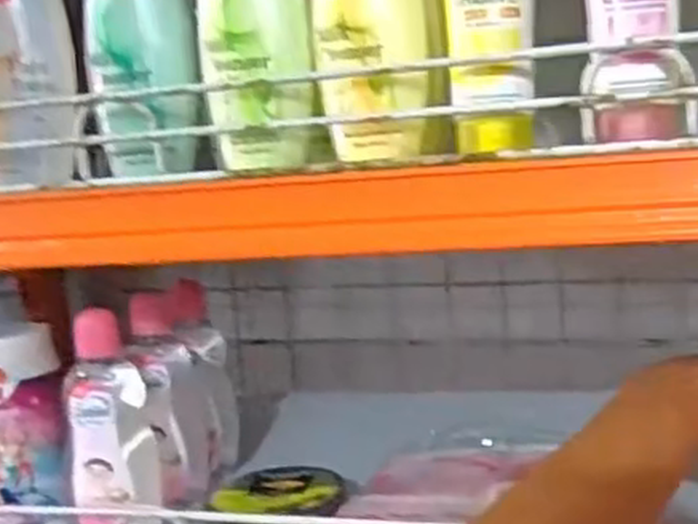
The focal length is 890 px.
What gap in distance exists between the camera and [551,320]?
2.449ft

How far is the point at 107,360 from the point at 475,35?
0.861ft

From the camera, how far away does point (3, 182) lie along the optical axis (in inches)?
17.86

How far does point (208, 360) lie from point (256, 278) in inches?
8.94

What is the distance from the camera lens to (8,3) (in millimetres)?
438

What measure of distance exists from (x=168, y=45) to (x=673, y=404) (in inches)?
11.07

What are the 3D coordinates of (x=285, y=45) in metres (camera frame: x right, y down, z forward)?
(-0.028, -0.097, 0.401)

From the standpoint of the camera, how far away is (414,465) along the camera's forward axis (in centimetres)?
51.4

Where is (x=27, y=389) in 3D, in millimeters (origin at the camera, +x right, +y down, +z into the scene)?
(-178, 71, 514)

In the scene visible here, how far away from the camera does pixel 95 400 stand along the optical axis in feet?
1.599

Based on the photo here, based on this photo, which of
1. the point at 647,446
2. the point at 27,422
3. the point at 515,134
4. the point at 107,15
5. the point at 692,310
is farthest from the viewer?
the point at 692,310

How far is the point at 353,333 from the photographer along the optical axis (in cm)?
80.0

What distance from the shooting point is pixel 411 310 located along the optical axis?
767 millimetres

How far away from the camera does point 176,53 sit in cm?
43.2

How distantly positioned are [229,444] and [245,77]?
0.289m

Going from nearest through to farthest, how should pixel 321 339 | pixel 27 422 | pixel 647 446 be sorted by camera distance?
pixel 647 446 < pixel 27 422 < pixel 321 339

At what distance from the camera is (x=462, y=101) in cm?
37.4

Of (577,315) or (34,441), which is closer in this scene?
(34,441)

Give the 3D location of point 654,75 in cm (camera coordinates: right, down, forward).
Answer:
(12.4, -7.6, 35.2)

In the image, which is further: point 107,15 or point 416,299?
point 416,299

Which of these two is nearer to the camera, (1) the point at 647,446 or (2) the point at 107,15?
(1) the point at 647,446

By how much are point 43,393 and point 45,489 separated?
5.4cm

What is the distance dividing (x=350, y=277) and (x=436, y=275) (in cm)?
7.4
